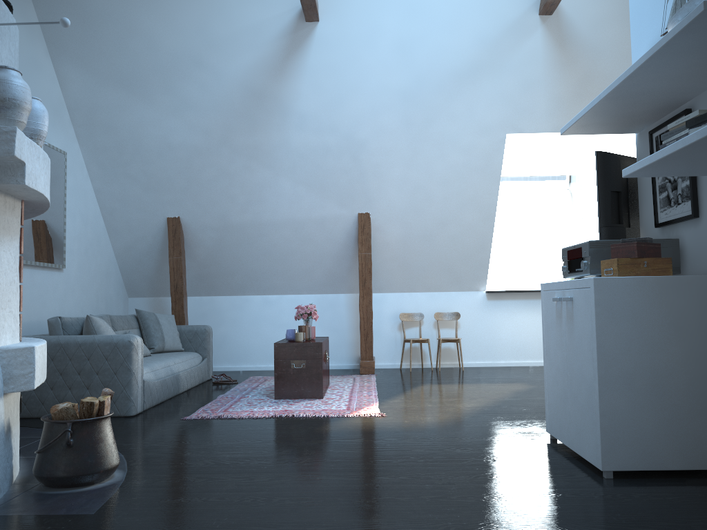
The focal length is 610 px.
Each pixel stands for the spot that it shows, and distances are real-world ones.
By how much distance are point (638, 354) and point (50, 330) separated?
4305 mm

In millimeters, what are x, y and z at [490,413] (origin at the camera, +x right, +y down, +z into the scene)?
(1007, 1088, 4500)

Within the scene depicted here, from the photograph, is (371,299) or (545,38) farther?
(371,299)

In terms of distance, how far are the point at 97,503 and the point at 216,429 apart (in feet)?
4.90

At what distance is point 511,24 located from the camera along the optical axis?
19.0 ft

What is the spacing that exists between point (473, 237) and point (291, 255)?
7.22 ft

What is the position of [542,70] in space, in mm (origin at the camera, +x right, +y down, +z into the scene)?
(1870, -1932, 6064)

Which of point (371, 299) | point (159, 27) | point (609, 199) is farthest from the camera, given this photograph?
point (371, 299)

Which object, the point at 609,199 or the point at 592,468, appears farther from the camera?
the point at 609,199

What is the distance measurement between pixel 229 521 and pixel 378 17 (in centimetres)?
482

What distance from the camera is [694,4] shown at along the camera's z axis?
2588 millimetres

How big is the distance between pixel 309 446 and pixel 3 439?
1558 millimetres

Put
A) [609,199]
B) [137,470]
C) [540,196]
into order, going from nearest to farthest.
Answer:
[137,470] < [609,199] < [540,196]

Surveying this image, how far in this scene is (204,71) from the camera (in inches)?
240

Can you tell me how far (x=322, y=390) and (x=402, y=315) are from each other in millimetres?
2518

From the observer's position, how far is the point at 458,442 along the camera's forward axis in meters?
3.58

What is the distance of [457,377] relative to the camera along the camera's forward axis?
21.9 feet

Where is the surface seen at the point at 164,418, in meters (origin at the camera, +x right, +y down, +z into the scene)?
(-1.39, 1.13, 4.52)

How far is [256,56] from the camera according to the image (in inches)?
236

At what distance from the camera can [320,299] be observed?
25.6 ft

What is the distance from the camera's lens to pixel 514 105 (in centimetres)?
629

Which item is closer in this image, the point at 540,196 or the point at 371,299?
the point at 371,299

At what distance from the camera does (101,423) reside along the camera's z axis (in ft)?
9.58
